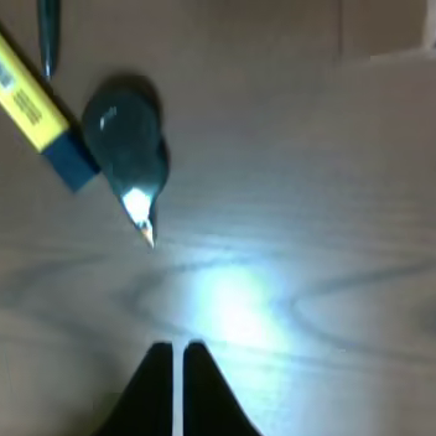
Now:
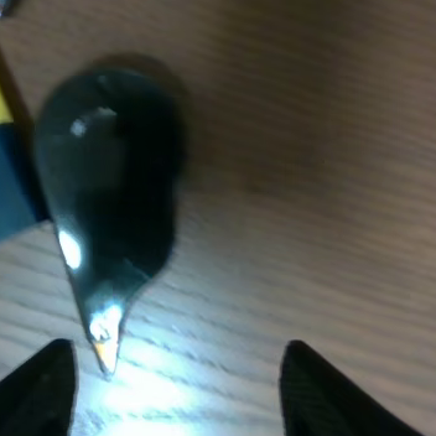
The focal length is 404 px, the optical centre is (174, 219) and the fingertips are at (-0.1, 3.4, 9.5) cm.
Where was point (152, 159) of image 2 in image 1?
[141, 126]
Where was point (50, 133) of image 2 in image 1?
[90, 128]
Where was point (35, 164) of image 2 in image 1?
[87, 145]
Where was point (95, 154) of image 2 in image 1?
[113, 132]
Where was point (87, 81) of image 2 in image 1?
[100, 97]
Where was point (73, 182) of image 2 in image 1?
[106, 149]
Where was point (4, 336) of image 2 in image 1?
[99, 240]
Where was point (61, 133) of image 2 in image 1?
[95, 126]
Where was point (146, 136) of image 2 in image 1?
[136, 116]
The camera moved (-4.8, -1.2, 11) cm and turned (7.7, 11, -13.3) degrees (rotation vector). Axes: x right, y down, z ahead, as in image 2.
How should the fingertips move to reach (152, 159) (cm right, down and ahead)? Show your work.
Same point in image 1: (141, 126)
Lens distortion: small
Without the rotation = (141, 126) rotated by (-7.7, -11, 13.3) degrees = (80, 165)
Disparity in x = 80 - 152 = -72 px
Pixels from centre = 80 - 174 = -94 px
Depth = (focal length × move right - pixels from centre × move ahead) / disparity = (404 × (-4.8) - (-94) × 11) / (-72) = (-1939.2 - (-1034)) / (-72) = -905.2 / (-72) = 12.6 cm
Right of the camera = (x - centre x) × depth / focal length = (152 - 174) × 12.6 / 404 = -0.7 cm
Down from the camera = (y - centre y) × depth / focal length = (159 - 219) × 12.6 / 404 = -1.9 cm
From the fingertips = (right, down, depth) - fingertips = (-0.7, -1.9, 12.6) - (-0.1, 3.4, 9.5) = (-0.6, -5.3, 3.1) cm
Between the fingers? no
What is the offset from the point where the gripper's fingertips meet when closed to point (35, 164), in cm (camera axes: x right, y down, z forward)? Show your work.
Same point in image 1: (87, 145)
Lens distortion: small, but the parallax is too slight for a reliable depth
Depth ≈ 12.7 cm
Right of the camera = (x - centre x) × depth / focal length = (35 - 174) × 12.7 / 404 = -4.4 cm
Down from the camera = (y - centre y) × depth / focal length = (164 - 219) × 12.7 / 404 = -1.7 cm
From the fingertips = (right, down, depth) - fingertips = (-4.4, -1.7, 12.7) - (-0.1, 3.4, 9.5) = (-4.3, -5.1, 3.2) cm
Between the fingers? no
